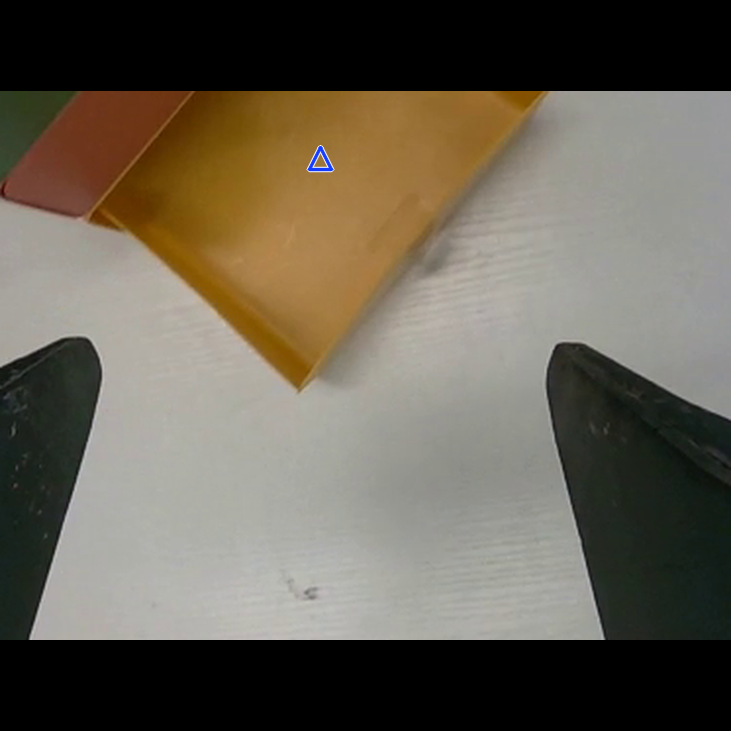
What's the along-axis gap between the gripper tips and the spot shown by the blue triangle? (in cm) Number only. 22.4
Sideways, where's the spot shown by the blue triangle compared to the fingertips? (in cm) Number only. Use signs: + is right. -1.2
